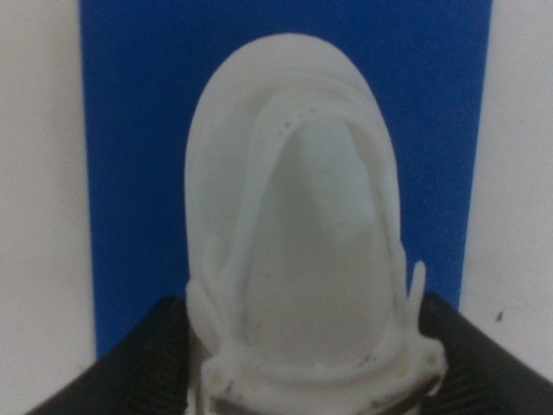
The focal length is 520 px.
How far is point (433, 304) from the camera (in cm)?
11.1
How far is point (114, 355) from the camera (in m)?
0.093
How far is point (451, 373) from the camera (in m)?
0.095
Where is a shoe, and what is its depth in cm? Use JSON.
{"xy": [312, 347], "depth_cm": 11.6}
